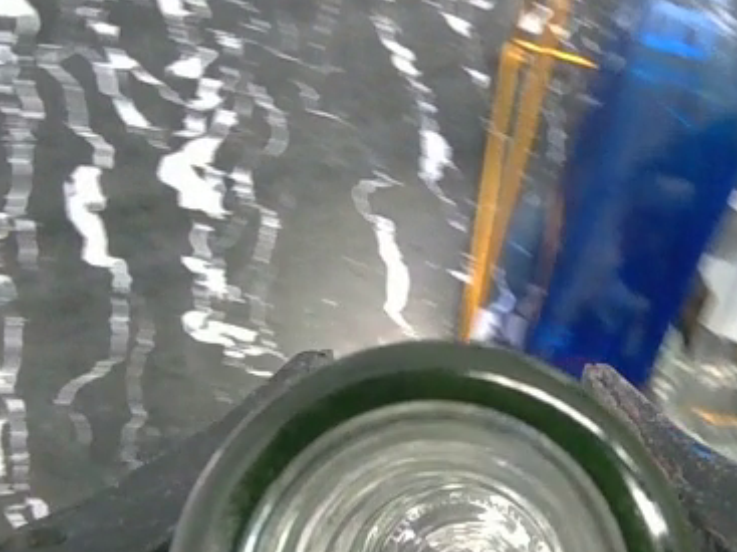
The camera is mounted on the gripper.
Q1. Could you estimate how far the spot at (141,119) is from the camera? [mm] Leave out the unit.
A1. 461

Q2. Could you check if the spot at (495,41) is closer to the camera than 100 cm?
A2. yes

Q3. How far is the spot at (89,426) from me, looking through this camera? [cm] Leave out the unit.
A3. 42.1

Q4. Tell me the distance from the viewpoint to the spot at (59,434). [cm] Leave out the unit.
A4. 42.0

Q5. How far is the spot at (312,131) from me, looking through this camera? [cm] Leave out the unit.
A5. 46.4

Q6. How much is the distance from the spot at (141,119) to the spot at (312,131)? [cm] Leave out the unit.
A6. 8.7

